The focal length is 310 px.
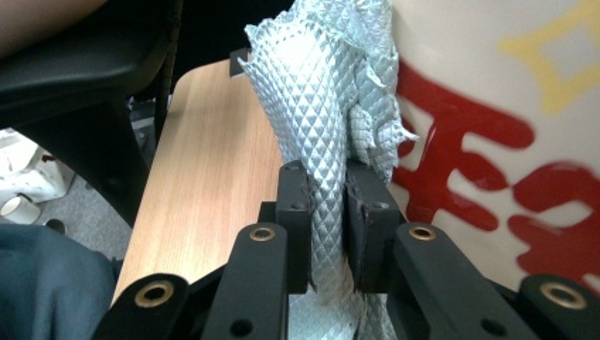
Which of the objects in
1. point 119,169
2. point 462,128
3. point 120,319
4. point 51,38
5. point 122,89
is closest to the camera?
point 120,319

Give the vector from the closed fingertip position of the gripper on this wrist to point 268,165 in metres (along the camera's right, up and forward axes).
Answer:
(-0.033, 0.010, 0.129)

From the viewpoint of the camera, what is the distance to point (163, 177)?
261 millimetres

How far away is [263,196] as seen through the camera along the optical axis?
0.735ft

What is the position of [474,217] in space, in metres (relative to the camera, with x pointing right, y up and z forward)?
(0.049, -0.013, 0.085)

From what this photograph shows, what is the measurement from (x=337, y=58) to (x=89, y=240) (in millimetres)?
1302

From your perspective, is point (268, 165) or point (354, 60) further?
point (268, 165)

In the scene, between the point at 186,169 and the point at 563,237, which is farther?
the point at 186,169

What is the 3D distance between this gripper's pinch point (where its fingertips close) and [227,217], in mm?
127

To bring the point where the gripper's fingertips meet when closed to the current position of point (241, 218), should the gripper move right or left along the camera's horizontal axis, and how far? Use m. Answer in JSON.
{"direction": "left", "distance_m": 0.050}

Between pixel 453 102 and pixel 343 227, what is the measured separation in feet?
0.14

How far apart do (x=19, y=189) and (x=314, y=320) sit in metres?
1.54

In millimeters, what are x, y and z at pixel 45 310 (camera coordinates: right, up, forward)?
(-162, -90, 195)

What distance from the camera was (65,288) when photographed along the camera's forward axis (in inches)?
8.21

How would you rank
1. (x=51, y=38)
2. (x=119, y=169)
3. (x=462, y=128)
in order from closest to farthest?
1. (x=462, y=128)
2. (x=51, y=38)
3. (x=119, y=169)

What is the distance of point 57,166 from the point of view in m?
1.24

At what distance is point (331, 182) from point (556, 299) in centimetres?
5.4

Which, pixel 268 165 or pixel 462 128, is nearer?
pixel 462 128

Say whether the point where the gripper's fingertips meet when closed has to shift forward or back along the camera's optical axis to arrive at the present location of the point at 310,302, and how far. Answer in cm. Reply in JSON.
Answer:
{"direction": "back", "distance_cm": 2.0}

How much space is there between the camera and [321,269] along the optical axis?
90 mm

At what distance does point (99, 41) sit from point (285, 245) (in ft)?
0.79

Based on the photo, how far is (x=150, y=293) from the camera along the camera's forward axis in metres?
0.06

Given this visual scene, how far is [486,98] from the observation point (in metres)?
0.07

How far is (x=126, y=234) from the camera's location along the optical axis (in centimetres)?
107.5

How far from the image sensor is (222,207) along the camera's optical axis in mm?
228

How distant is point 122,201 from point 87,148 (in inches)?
3.19

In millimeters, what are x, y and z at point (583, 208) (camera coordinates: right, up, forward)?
(60, -8, 65)
